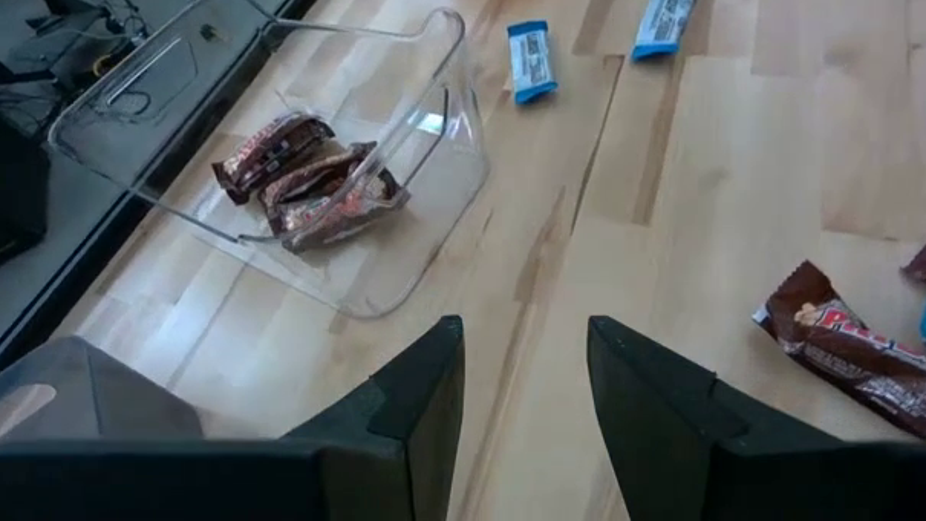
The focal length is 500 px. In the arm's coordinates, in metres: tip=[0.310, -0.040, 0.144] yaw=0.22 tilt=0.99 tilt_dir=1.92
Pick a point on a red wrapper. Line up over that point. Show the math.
Red wrapper: pixel (908, 385)
Going straight down, the gripper lands at: (571, 479)
Gap right in the image: about 0.139 m
Gap up in the image: about 0.023 m
Image right, in the arm's axes = (cos(yaw), sin(yaw)) = (cos(0.22), sin(0.22)) = (0.976, 0.218)
Image up, in the arm's axes = (-sin(yaw), cos(yaw)) = (-0.218, 0.976)
Move = gap right * image right + gap up * image up = 0.139 * (0.976, 0.218) + 0.023 * (-0.218, 0.976) = (0.131, 0.053) m
Goal = tip + move = (0.310, -0.040) + (0.131, 0.053) = (0.441, 0.013) m
Distance to move = sqrt(0.131^2 + 0.053^2) = 0.141 m
Lined up already (within 0.02 m)? 0.141 >= 0.02, so no
